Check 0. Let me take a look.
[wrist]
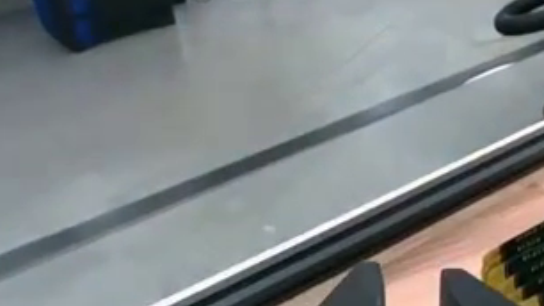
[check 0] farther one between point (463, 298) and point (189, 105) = point (189, 105)
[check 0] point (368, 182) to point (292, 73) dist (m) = 0.70
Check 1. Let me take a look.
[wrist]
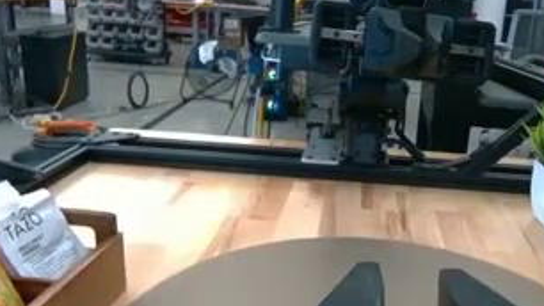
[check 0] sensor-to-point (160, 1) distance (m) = 2.53
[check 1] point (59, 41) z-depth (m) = 3.83
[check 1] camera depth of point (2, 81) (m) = 3.69
